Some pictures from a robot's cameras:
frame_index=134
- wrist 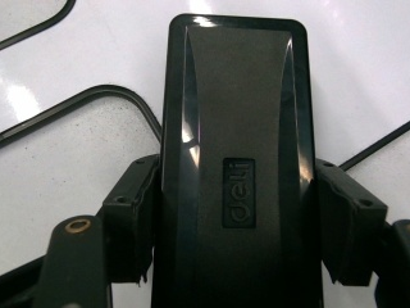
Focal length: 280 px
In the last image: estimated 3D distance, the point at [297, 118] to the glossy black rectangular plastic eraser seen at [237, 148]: 2.0 cm
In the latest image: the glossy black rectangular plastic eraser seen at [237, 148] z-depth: 7.9 cm
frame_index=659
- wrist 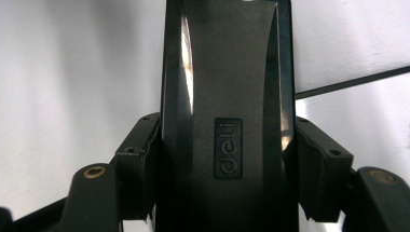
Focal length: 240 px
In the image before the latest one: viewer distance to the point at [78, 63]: 12.2 cm
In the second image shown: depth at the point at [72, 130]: 11.6 cm
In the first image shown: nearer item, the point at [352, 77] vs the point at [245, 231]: the point at [245, 231]
